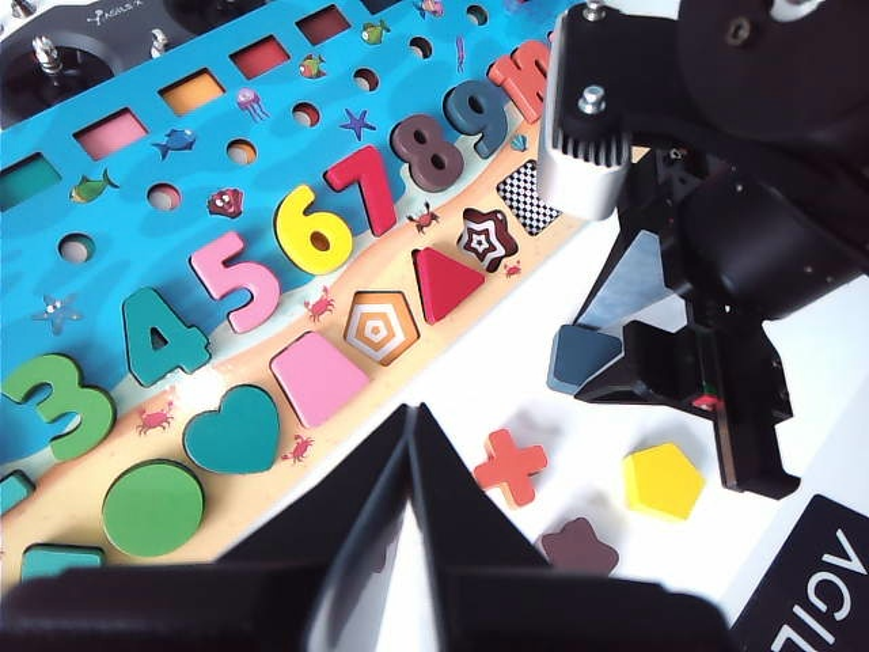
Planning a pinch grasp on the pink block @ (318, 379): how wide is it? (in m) It measures about 0.030 m.
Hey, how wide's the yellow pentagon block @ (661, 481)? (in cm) I'd say 4.1 cm.
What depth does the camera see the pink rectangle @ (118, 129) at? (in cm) Its depth is about 27.7 cm.
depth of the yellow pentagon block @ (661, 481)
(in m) Depth: 0.304 m.
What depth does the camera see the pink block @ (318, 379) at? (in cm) About 27.9 cm from the camera.
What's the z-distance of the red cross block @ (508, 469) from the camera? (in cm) Close to 28.8 cm.
